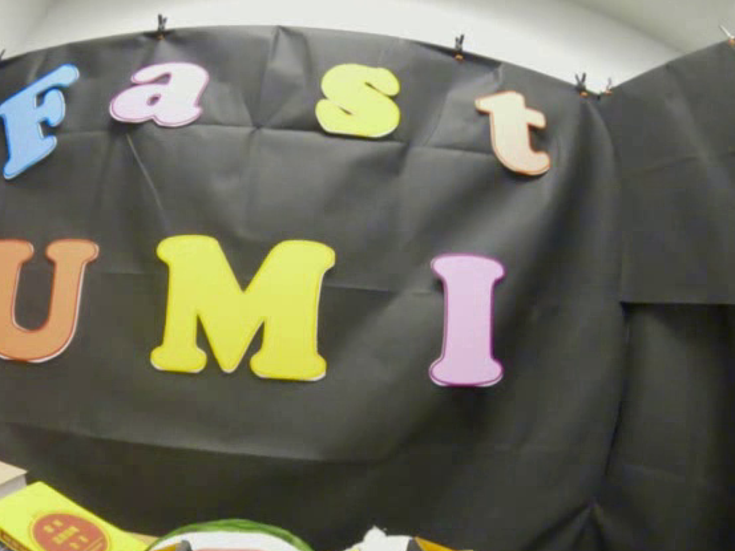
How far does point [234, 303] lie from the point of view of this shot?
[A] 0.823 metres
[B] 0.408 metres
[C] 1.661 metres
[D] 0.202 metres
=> [A]
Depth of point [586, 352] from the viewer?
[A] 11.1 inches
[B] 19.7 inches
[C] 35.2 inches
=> [C]
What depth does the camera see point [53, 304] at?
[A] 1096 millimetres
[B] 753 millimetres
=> [B]
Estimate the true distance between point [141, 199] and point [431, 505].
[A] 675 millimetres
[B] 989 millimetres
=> [B]
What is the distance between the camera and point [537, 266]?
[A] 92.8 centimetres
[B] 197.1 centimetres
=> [A]
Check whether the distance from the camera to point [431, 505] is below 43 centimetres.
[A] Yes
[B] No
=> [B]
